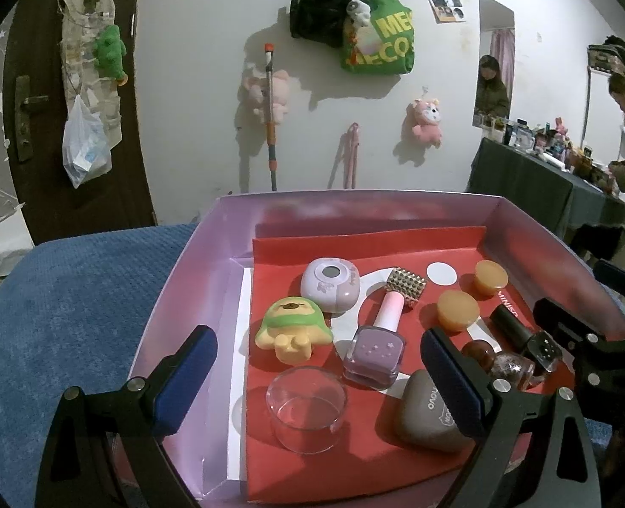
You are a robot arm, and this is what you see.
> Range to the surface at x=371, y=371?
14.2 centimetres
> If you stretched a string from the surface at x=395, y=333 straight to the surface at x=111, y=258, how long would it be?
32.0 centimetres
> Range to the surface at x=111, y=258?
25.5 centimetres
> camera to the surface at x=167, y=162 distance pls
112.7 centimetres
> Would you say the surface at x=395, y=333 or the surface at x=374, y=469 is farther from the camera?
The surface at x=395, y=333
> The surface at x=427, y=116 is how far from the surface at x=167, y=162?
127.8 centimetres
